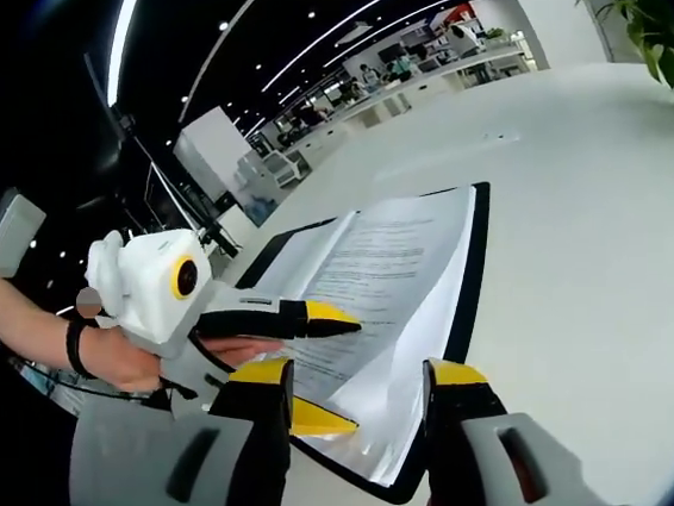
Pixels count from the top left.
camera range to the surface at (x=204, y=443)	4.6 centimeters
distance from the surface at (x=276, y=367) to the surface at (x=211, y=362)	7.4 centimeters
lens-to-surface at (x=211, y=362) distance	14.1 centimeters
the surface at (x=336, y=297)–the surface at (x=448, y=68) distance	265.9 centimeters
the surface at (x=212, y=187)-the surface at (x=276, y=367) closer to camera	The surface at (x=276, y=367)
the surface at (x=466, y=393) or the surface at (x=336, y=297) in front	The surface at (x=466, y=393)
